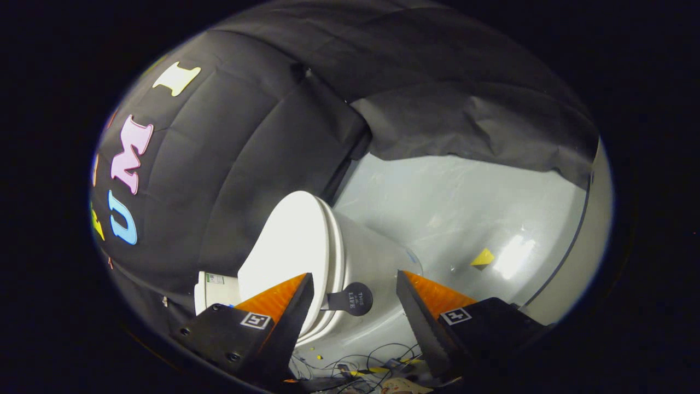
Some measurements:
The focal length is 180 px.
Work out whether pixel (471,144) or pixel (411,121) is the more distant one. pixel (411,121)
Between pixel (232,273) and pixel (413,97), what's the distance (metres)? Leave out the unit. 1.530
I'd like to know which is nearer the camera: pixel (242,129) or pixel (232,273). pixel (242,129)
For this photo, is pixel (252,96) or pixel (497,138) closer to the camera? pixel (497,138)
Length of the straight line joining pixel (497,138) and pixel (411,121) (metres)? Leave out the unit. 0.390
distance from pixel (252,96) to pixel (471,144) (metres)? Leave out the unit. 0.920
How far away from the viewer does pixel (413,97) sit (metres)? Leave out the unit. 0.546
